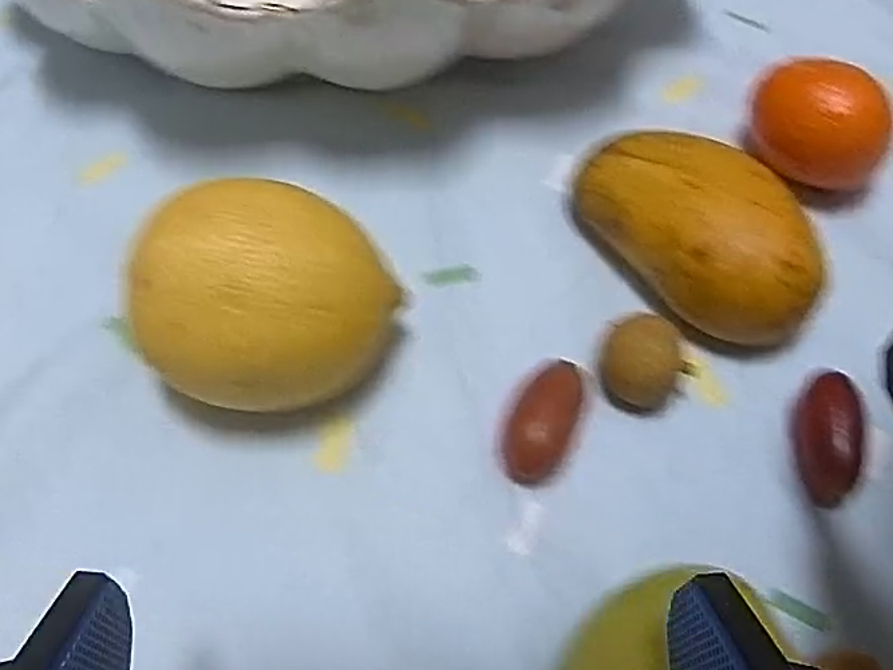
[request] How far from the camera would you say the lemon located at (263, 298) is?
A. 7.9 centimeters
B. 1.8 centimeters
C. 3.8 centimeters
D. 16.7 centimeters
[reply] D
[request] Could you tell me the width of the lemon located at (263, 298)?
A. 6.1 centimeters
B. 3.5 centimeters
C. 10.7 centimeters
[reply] A
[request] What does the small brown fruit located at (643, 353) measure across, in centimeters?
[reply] 2.0 centimeters
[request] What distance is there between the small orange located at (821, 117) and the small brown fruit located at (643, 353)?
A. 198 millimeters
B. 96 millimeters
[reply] B
